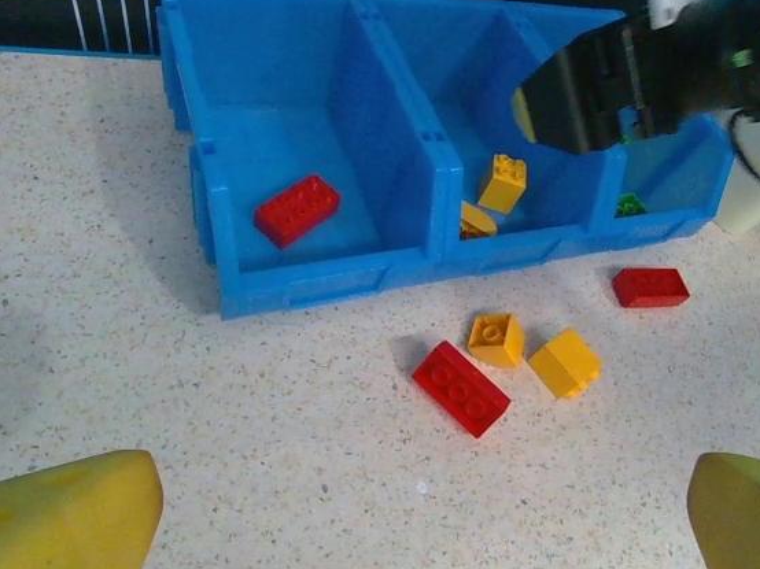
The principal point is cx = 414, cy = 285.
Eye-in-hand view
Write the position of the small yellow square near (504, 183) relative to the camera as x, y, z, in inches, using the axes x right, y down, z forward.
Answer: [3.1, -3.6, 18.6]
